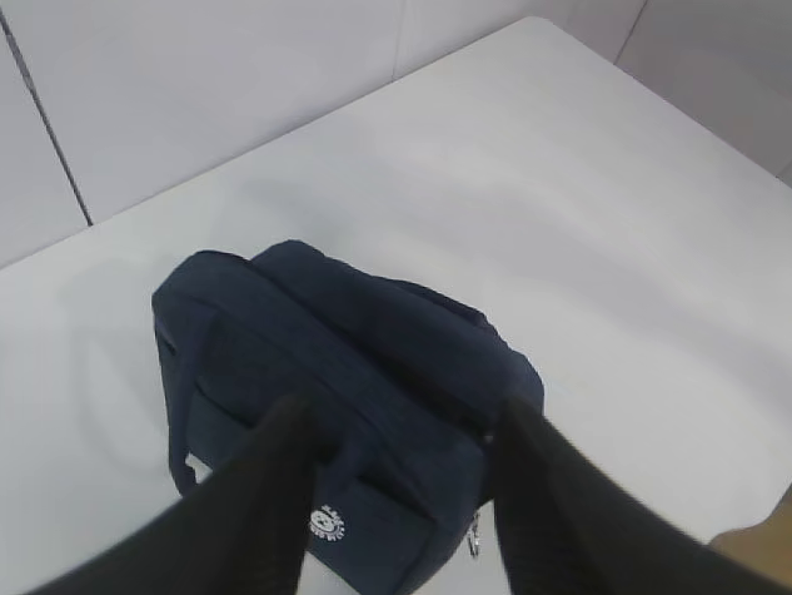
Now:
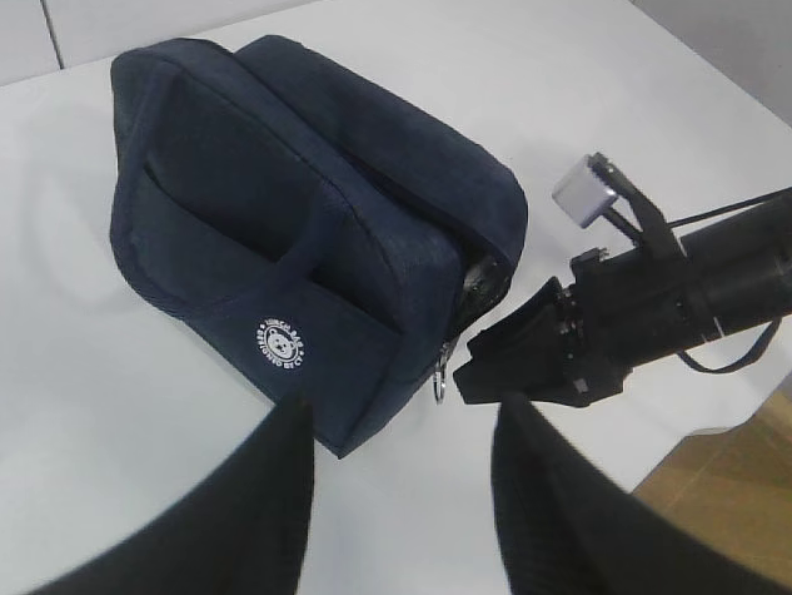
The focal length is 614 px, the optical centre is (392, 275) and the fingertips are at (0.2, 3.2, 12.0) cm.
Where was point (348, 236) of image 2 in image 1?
[382, 459]
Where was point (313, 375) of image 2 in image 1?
[355, 546]
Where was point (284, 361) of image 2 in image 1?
[326, 534]
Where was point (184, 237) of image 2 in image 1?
[227, 436]
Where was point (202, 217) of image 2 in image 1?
[243, 420]
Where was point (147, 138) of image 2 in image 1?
[194, 368]
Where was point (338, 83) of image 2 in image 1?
[360, 289]
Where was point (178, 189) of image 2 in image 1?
[220, 397]
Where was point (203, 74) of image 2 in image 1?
[238, 316]
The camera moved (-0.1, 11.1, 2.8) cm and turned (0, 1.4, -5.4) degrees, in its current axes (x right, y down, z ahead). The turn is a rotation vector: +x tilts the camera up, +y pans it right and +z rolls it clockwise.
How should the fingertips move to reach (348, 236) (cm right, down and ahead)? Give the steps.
Match in image 1: (382, 459)
Lens distortion: small
Corrected for the turn = (382, 459) rotated by (0, -1.4, 5.4) degrees = (350, 457)
Shift in y = 457 − 236 = 221 px
Pixels from centre = 457 − 275 = 182 px
Depth = (focal length × move down − pixels from centre × move ahead) ÷ shift = (614 × 11.1 − 182 × 2.8) ÷ 221 = (6815.4 − 509.6) ÷ 221 = 6305.8 ÷ 221 = 28.5 cm
Right of the camera = (x − centre x) × depth ÷ focal length = (348 − 392) × 28.5 ÷ 614 = -2.0 cm
Down from the camera = (y − centre y) × depth ÷ focal length = (236 − 275) × 28.5 ÷ 614 = -1.8 cm
From the fingertips = (right, down, depth) − fingertips = (-2.0, -1.8, 28.5) − (0.2, 3.2, 12.0) = (-2.2, -5.0, 16.5) cm
Between the fingers? no
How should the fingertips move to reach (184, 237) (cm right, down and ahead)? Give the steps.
Match in image 1: (227, 436)
Lens distortion: small
Corrected for the turn = (227, 436) rotated by (0, -1.4, 5.4) degrees = (196, 420)
Shift in y = 420 − 237 = 183 px
Pixels from centre = 420 − 275 = 145 px
Depth = (focal length × move down − pixels from centre × move ahead) ÷ shift = (614 × 11.1 − 145 × 2.8) ÷ 183 = (6815.4 − 406) ÷ 183 = 6409.4 ÷ 183 = 35.0 cm
Right of the camera = (x − centre x) × depth ÷ focal length = (184 − 392) × 35.0 ÷ 614 = -11.9 cm
Down from the camera = (y − centre y) × depth ÷ focal length = (237 − 275) × 35.0 ÷ 614 = -2.2 cm
From the fingertips = (right, down, depth) − fingertips = (-11.9, -2.2, 35.0) − (0.2, 3.2, 12.0) = (-12.1, -5.4, 23.0) cm
Between the fingers? no
